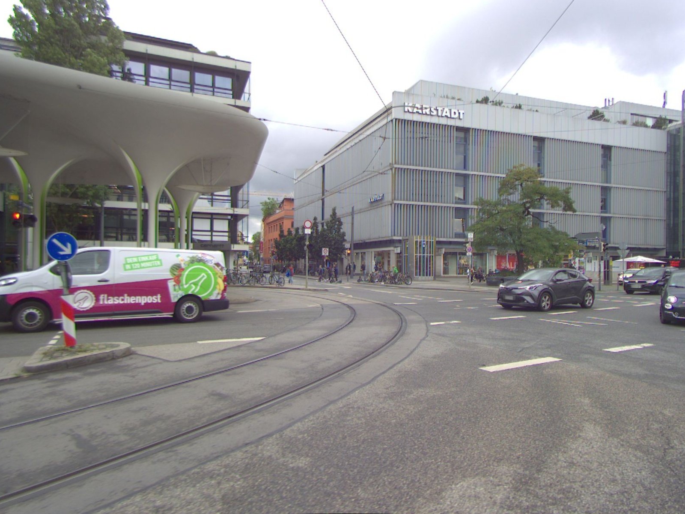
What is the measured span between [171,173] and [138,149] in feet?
17.2

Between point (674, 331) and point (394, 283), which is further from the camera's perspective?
point (394, 283)

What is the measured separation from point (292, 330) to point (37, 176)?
15926 mm

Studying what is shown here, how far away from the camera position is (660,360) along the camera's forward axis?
6413 mm

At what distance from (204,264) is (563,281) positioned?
12.6m

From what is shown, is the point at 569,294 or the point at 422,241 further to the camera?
the point at 422,241

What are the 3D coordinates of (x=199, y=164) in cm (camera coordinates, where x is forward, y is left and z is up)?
(2135, 720, 445)

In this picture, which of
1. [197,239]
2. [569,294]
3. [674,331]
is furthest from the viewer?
[197,239]

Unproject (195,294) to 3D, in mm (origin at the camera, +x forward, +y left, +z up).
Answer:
(10983, 3815, -926)

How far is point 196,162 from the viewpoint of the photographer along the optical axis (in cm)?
2099

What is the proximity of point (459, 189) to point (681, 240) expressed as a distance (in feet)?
106

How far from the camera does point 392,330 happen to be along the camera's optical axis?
30.9ft

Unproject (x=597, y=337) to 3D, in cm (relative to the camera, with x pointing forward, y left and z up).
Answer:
(849, -520, -158)

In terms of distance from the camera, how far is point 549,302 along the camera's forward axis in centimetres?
1509

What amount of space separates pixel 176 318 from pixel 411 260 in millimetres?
34486

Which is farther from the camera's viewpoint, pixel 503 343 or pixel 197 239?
pixel 197 239

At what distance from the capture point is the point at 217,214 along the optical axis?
43.7 meters

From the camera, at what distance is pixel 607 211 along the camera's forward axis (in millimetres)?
57537

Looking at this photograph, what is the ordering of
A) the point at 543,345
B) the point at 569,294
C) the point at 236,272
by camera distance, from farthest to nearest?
the point at 569,294 > the point at 236,272 > the point at 543,345

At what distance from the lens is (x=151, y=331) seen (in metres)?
9.01

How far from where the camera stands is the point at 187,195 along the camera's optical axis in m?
22.4

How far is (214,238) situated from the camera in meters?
43.7

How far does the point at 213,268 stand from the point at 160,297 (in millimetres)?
1475
